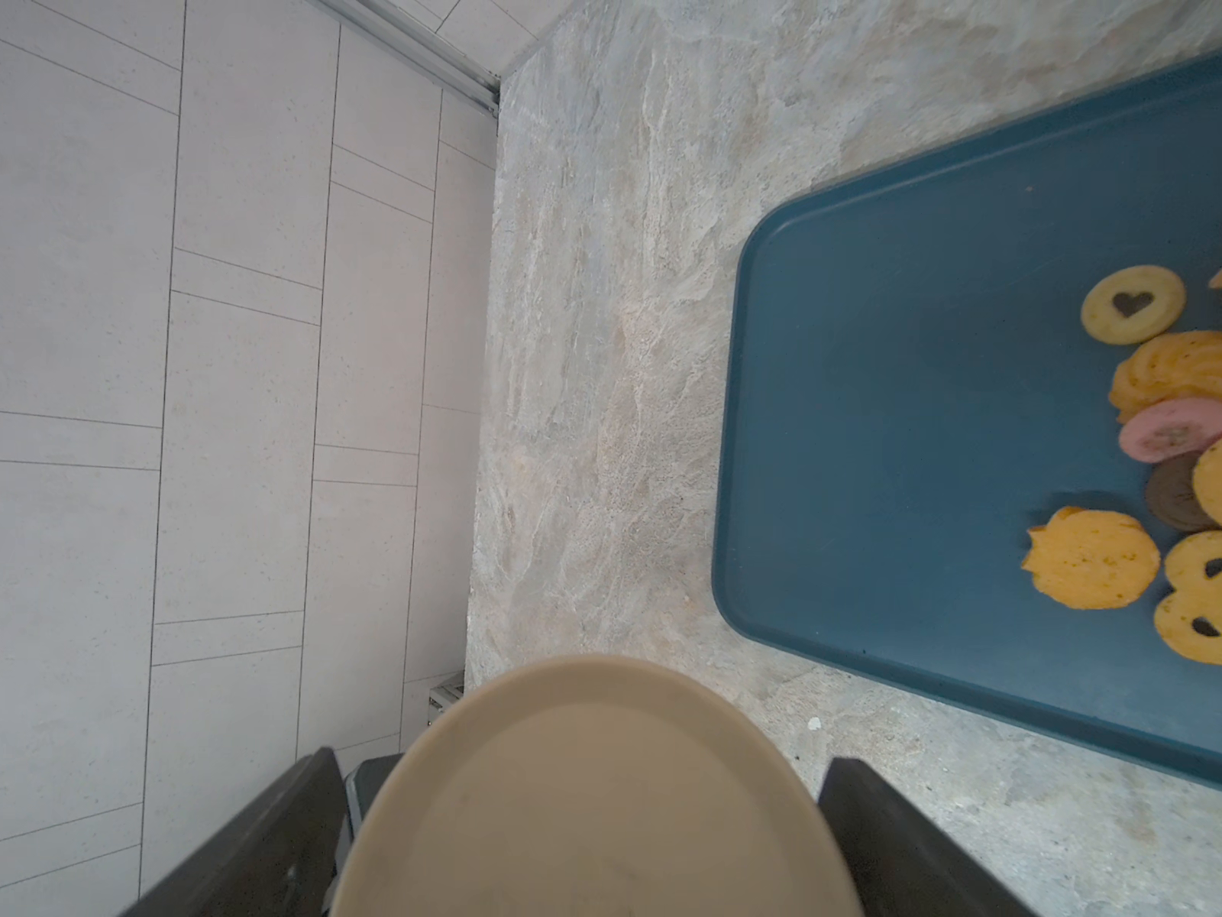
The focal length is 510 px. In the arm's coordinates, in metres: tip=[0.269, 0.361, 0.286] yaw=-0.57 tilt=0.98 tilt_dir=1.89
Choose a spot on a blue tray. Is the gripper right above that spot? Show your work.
Blue tray: at (919, 418)
Going straight down, the gripper lands at: (968, 624)
Offset right in the picture ≈ -0.016 m
Offset up in the picture ≈ 0.104 m
Picture right, in the arm's axes = (cos(yaw), sin(yaw)) = (cos(-0.57), sin(-0.57)) = (0.842, -0.540)
Picture up, in the arm's axes = (-sin(yaw), cos(yaw)) = (0.540, 0.842)
Move = offset right × picture right + offset up × picture up = -0.016 × (0.842, -0.540) + 0.104 × (0.540, 0.842) = (0.043, 0.096) m
Target = tip + move = (0.269, 0.361) + (0.043, 0.096) = (0.312, 0.457) m
Distance to move = √(0.043² + 0.096²) = 0.105 m
Lined up (within 0.02 m)? 0.105 ≥ 0.02, so no
